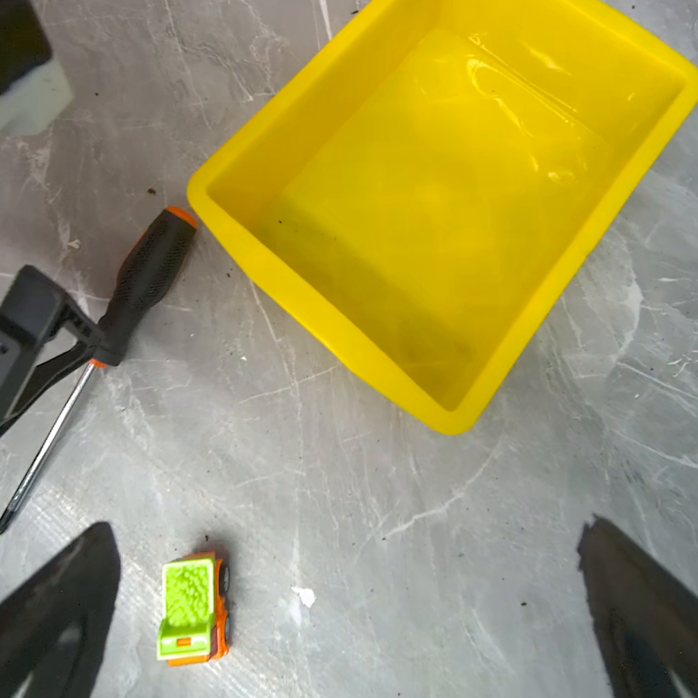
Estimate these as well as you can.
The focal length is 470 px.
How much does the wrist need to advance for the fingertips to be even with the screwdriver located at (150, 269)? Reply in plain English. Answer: The axial distance from the jaws to the screwdriver located at (150, 269) is 18.7 cm.
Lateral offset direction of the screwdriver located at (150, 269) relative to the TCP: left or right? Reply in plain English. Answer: Relative to the end effector, the screwdriver located at (150, 269) falls on the left.
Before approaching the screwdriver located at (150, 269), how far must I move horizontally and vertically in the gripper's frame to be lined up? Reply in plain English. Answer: The sideways and vertical offset from the gripper's axis to the screwdriver located at (150, 269) is 12.1 cm left and 2.8 cm down.
